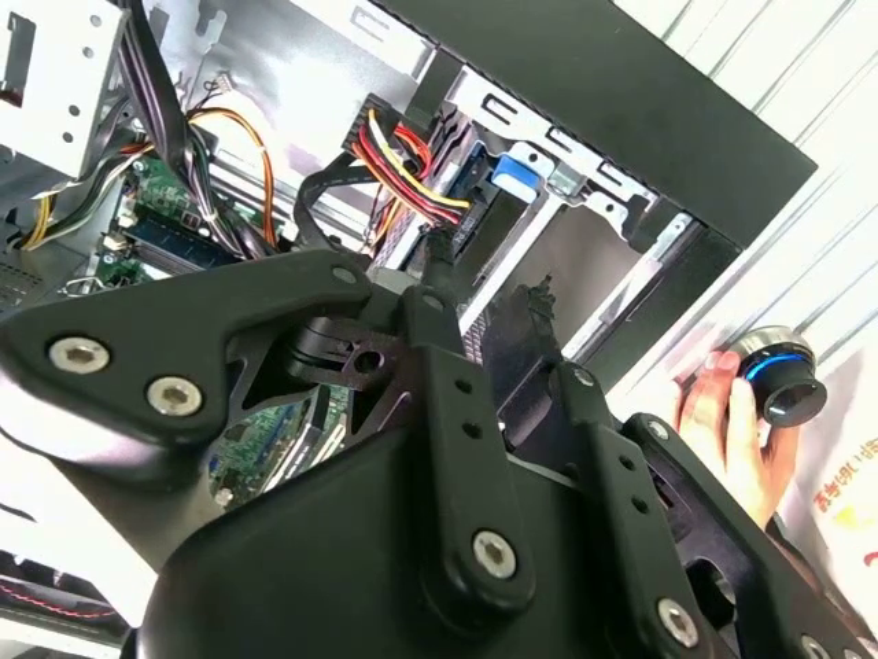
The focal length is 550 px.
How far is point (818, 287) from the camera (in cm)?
40.6
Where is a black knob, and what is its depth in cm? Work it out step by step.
Location: (778, 364)
Edges: (763, 328), (798, 425)
Apparent size = √((798 − 763)² + (425 − 328)²) = 103 px
Actual size ≈ 7.6 cm
Distance from the camera = focal length × actual size ÷ apparent size = 550 × 7.6 ÷ 103 = 40.6 cm
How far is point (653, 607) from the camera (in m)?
0.066
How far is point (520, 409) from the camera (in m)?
0.126
